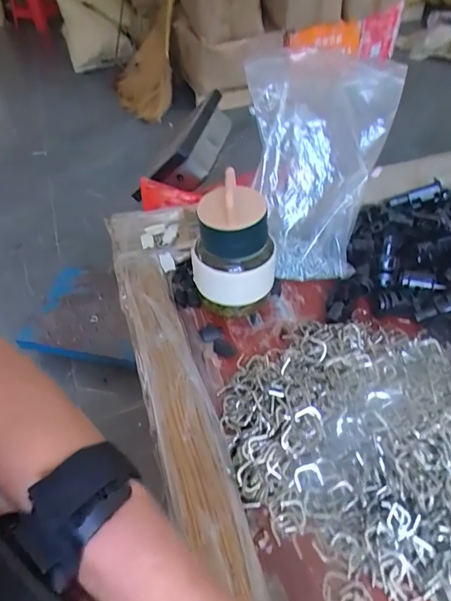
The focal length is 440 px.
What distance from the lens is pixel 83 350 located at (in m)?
1.20

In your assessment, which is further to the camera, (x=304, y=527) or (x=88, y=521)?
(x=304, y=527)

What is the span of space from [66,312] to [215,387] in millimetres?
1064

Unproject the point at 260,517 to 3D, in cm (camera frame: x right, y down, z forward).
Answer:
(2.5, 15.2, 30.5)

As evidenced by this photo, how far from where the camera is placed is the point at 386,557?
27.8 cm

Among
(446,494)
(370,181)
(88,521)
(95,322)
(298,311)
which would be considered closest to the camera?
(88,521)

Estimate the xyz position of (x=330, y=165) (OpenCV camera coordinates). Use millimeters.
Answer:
(107, -138, 446)

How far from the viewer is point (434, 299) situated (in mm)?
425

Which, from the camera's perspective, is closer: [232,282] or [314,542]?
[314,542]

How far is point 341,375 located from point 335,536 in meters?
0.11

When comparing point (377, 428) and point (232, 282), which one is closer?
point (377, 428)

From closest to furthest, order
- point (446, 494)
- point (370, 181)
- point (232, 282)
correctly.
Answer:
1. point (446, 494)
2. point (232, 282)
3. point (370, 181)

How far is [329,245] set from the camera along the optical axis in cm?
46.7

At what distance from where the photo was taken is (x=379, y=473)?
0.957 ft

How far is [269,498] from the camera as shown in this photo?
311mm

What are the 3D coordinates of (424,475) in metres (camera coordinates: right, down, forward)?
(0.129, 0.113, 0.283)

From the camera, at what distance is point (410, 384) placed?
1.048 feet

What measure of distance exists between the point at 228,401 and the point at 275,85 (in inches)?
12.29

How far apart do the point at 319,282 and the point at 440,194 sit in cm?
16.9

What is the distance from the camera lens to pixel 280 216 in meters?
0.47

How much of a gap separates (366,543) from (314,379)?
0.11m

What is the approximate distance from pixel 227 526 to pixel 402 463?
123 mm

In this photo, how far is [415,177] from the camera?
0.56m
